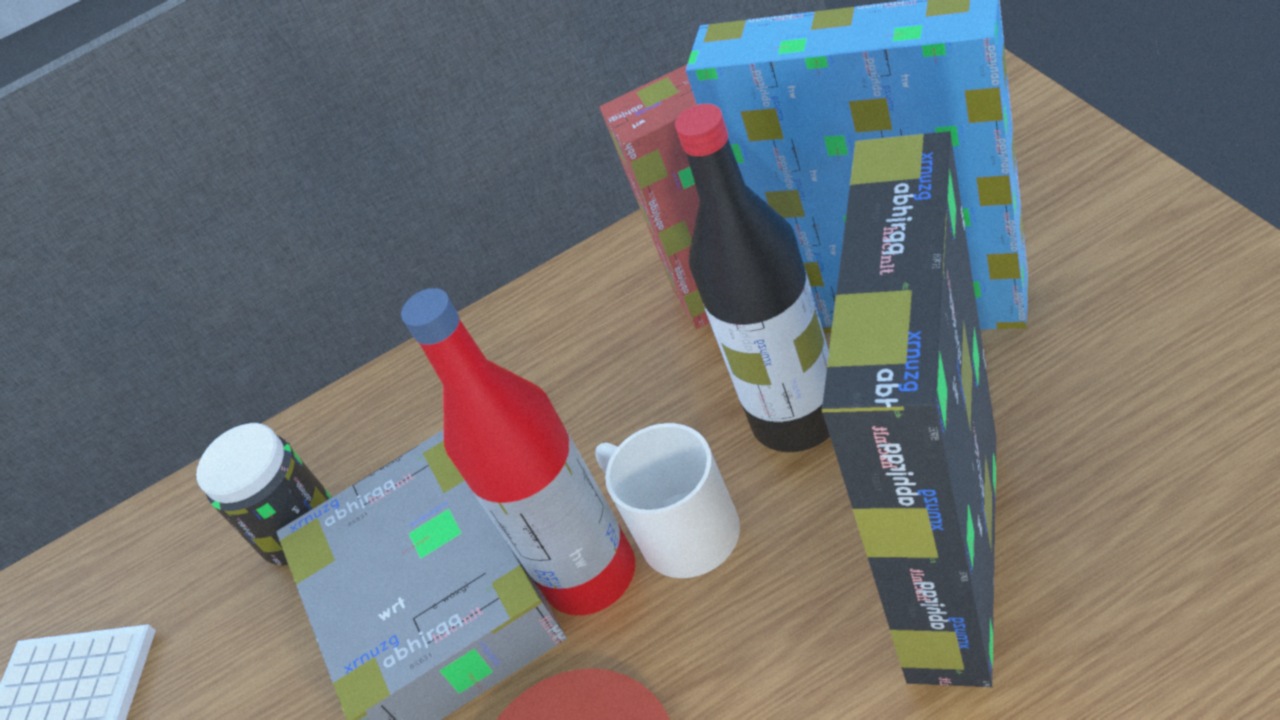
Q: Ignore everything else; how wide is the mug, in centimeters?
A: about 7.5 cm
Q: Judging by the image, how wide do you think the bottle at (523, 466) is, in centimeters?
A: about 7.3 cm
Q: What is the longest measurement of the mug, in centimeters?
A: about 11.3 cm
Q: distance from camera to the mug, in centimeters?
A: about 95.6 cm
